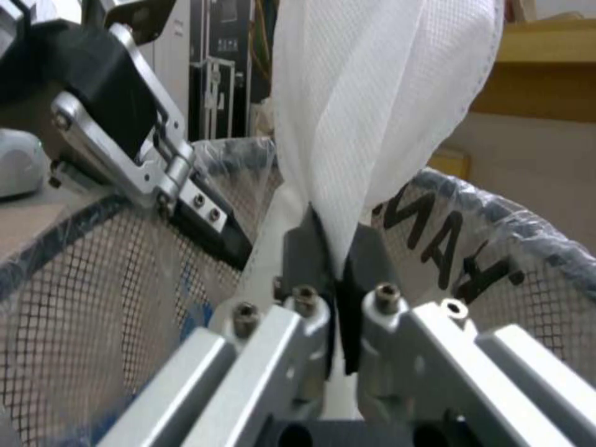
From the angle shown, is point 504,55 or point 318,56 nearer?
point 318,56

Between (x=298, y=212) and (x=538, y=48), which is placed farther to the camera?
(x=538, y=48)

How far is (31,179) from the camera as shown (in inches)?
59.64

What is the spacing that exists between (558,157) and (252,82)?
99.54 inches

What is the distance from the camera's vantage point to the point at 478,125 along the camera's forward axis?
1.683 metres

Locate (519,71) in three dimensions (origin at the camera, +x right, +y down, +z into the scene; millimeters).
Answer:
(954, -495, 1300)

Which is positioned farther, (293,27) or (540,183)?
(540,183)

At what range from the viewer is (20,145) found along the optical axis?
57.87 inches

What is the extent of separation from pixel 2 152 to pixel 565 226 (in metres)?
2.690

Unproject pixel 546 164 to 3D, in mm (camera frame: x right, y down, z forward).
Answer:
(1237, -226, 1507)

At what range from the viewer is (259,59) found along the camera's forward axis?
297.9 cm

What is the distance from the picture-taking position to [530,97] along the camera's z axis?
140.1 cm

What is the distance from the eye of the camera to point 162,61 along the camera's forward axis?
2.196m

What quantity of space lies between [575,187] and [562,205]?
0.246ft

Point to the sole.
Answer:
[385, 92]

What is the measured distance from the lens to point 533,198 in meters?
1.539

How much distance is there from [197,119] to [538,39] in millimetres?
2558

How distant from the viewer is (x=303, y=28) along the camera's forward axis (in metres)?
0.125
